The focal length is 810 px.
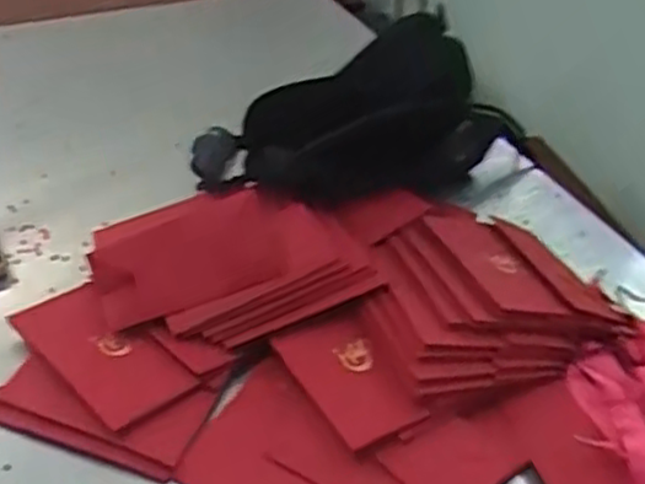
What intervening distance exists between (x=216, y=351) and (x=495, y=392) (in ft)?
0.69

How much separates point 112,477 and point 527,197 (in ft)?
1.69

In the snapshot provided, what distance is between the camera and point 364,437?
1.868ft

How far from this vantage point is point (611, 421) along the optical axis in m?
0.58

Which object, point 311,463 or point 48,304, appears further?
point 48,304

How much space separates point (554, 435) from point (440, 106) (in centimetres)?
30.7

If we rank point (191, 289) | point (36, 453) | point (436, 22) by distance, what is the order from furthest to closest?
point (436, 22)
point (191, 289)
point (36, 453)

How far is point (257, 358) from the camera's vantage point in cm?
61.8

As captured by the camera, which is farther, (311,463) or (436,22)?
(436,22)

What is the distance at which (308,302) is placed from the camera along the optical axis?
634 mm

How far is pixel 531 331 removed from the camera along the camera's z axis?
625 millimetres

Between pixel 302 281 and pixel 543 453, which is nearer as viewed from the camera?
pixel 543 453

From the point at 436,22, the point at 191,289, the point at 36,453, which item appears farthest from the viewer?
the point at 436,22

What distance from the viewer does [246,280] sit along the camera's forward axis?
62.4cm

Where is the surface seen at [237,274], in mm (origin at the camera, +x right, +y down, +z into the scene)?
(-65, 25, 620)

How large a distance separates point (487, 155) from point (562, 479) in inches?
15.71

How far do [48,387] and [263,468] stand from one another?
0.544ft

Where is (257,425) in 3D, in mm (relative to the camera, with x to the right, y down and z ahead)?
(-45, 128, 566)

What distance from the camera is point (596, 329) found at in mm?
657

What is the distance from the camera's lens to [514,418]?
584 millimetres

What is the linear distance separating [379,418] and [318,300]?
0.11 metres

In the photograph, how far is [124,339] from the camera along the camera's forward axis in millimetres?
611

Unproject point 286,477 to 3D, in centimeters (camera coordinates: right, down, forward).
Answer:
(-2.4, 15.8, 54.9)
